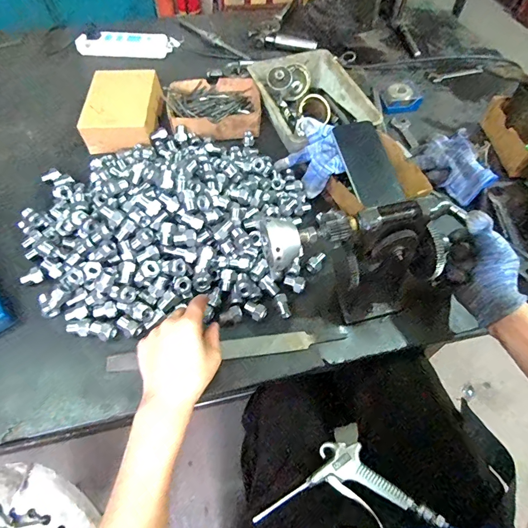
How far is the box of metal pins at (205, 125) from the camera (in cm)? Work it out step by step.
Edges: (166, 108), (261, 108)
True size: about 18.1 cm
Size in pixels = 261 - 166 = 95 px
Focal length: about 360 px
Distance from the camera = focal length * true size / size in pixels = 360 * 18.1 / 95 = 68.6 cm
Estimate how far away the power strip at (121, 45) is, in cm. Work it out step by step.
Edges: (74, 41), (180, 45)
True size: about 24.6 cm
Size in pixels = sqrt((180 - 74)^2 + (45 - 41)^2) = 106 px
Distance from the camera = focal length * true size / size in pixels = 360 * 24.6 / 106 = 83.5 cm
